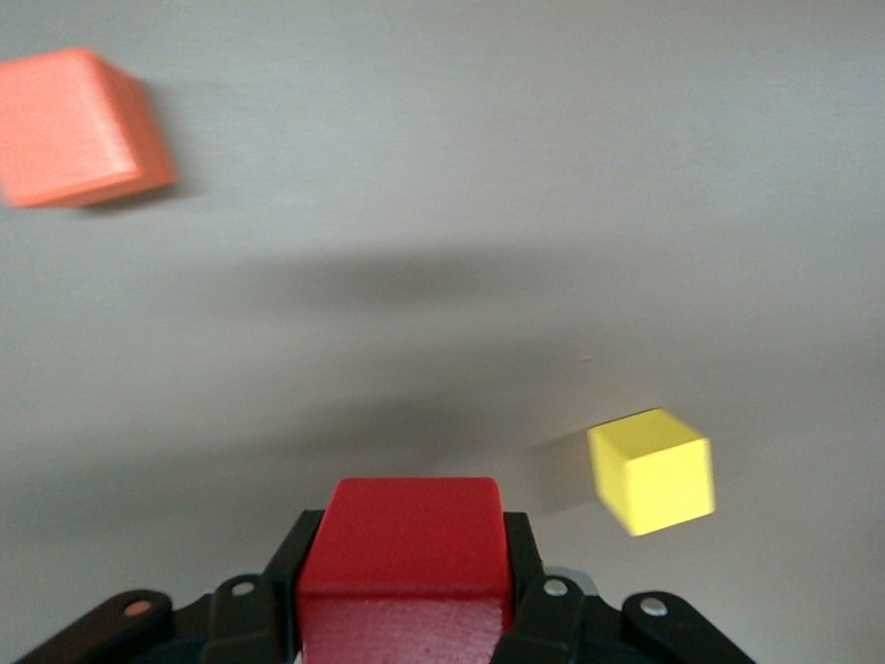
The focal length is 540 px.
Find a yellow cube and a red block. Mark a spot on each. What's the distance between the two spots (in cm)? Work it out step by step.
Yellow cube: at (653, 472), depth ≈ 30.2 cm
Red block: at (403, 547), depth ≈ 13.7 cm
Difference in the image plane ≈ 13.0 cm
Depth difference = 30.2 - 13.7 = 16.5 cm
Total distance = √(difference in the image plane² + depth difference²) = √(13.0² + 16.5²) = 21.0 cm
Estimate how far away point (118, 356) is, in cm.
28.3
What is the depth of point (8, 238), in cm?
26.0
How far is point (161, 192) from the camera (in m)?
0.266
